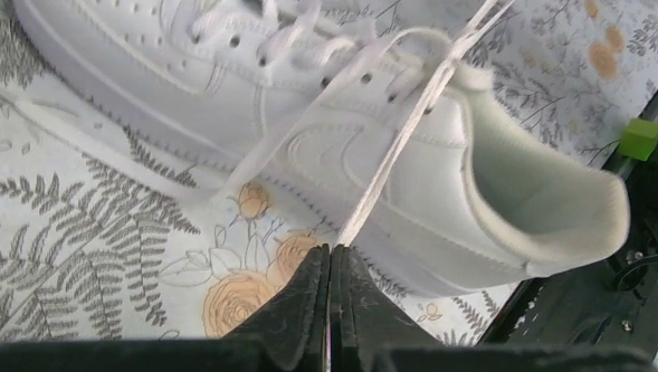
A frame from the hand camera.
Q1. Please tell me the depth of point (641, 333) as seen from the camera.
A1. 364 millimeters

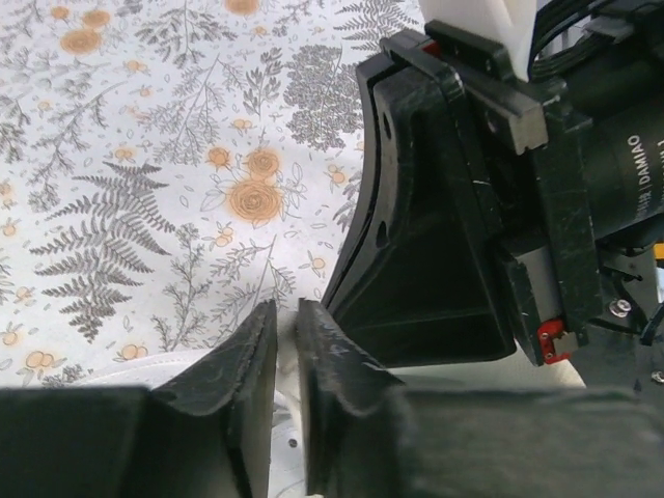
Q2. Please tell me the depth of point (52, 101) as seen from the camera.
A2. 389 millimeters

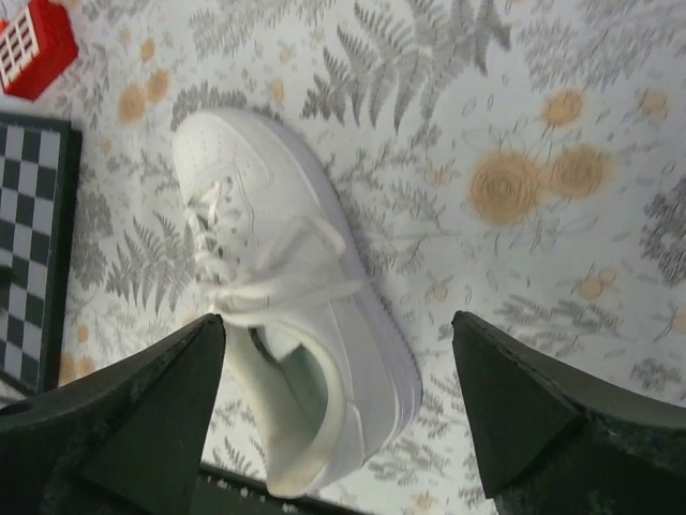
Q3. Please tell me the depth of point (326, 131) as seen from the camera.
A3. 351 millimeters

